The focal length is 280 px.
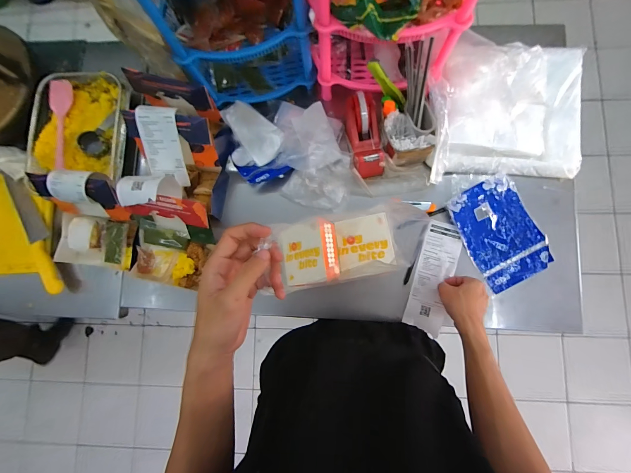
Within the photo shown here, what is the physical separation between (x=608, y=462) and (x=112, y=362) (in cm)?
252.0

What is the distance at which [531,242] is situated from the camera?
59.8cm

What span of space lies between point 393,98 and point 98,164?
704mm

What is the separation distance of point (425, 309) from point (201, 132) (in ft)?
1.904

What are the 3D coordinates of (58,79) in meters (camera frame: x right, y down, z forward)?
(-0.599, -0.366, 0.659)

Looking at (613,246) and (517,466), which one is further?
(613,246)

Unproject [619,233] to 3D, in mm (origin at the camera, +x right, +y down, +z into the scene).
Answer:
(1539, -14, 1435)

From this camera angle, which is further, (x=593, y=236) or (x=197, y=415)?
(x=593, y=236)

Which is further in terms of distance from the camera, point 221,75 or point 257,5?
point 221,75

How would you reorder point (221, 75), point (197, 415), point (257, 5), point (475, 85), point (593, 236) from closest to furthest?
1. point (197, 415)
2. point (257, 5)
3. point (475, 85)
4. point (221, 75)
5. point (593, 236)

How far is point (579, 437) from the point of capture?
129.3 cm

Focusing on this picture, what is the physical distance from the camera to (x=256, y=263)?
0.293 metres

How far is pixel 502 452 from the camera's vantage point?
358mm

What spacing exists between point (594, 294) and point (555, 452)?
33.49 inches

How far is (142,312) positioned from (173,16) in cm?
159.4

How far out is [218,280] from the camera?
0.957ft

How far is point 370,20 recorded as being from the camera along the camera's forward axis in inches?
16.28

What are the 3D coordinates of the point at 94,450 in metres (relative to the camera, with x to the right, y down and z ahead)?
(-1.227, 1.185, 1.571)

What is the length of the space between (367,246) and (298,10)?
0.414m

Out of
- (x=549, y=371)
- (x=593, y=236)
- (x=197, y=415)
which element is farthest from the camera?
(x=593, y=236)

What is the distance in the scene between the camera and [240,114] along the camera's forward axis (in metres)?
0.646

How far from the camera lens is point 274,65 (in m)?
0.682

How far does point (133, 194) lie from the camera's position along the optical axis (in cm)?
52.8
